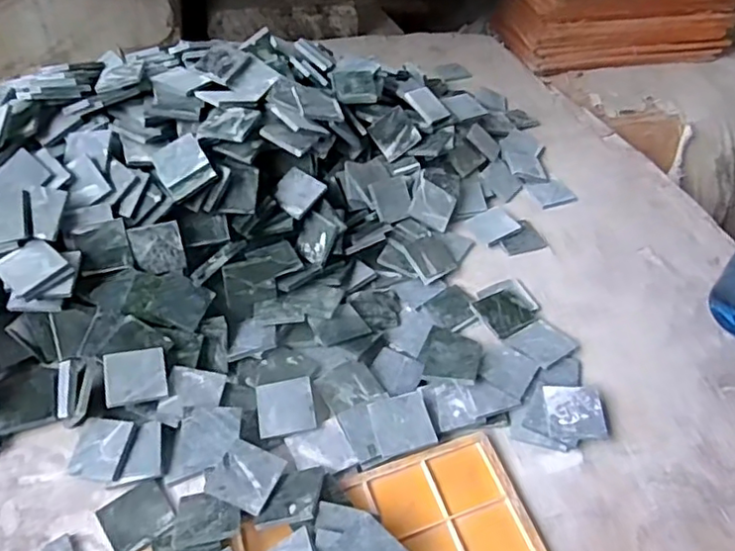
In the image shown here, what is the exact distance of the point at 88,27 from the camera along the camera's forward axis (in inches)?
36.92

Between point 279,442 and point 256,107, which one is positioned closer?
point 279,442

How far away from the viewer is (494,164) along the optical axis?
74.4 centimetres

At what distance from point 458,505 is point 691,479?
7.73 inches

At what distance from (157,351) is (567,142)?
0.58 meters

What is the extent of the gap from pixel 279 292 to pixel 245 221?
3.35 inches

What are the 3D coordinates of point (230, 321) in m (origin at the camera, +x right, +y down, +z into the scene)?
(-0.134, 0.045, 0.595)

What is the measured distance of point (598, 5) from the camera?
924mm

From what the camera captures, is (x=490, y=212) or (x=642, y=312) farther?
(x=490, y=212)

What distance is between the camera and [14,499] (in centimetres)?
50.3

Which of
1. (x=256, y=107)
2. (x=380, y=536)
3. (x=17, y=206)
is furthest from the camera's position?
(x=256, y=107)

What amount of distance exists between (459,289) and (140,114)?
14.87 inches

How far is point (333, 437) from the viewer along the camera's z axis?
0.52 meters

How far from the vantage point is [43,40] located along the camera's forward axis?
933 millimetres

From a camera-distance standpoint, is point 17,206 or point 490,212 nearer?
point 17,206

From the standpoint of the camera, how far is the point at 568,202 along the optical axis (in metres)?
0.72

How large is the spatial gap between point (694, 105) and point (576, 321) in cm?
52.9

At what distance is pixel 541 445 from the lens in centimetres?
51.1

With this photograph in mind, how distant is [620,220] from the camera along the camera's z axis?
0.70 meters

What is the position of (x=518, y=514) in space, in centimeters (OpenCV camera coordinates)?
(11.9, 18.8, 47.1)

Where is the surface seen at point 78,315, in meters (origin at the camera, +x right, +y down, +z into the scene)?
(-0.264, 0.036, 0.558)

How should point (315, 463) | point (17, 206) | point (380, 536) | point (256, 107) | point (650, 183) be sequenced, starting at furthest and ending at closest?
point (650, 183)
point (256, 107)
point (17, 206)
point (315, 463)
point (380, 536)

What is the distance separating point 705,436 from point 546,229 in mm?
277
